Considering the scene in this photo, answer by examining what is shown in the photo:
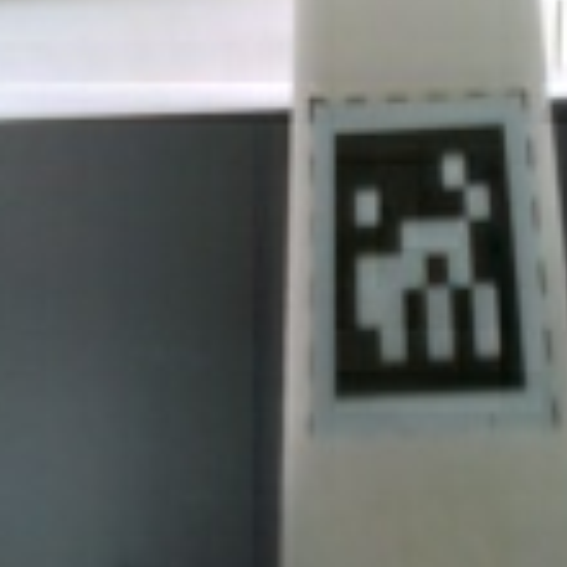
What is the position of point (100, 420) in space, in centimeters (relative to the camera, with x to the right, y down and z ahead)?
(-6.7, 2.9, 31.5)

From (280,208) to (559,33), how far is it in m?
0.102

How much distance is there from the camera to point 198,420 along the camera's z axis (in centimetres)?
30.7

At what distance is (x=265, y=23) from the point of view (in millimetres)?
169

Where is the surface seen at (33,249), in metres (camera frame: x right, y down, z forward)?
(-0.078, -0.006, 0.270)

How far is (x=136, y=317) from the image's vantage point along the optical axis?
0.920 feet

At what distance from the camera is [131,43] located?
0.178m

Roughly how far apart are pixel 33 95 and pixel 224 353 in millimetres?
106

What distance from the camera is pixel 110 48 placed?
179 millimetres

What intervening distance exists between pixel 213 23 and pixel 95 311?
12.5cm

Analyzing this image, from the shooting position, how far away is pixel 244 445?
12.26 inches

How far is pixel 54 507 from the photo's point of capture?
13.85 inches

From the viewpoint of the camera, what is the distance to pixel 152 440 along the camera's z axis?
1.040 feet

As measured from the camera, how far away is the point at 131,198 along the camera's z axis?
0.825ft

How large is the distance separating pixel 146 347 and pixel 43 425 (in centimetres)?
5.7

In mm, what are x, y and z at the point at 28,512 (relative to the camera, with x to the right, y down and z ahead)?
(-105, 54, 356)

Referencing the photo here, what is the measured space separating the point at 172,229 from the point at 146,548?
130mm

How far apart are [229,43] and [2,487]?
0.704 feet
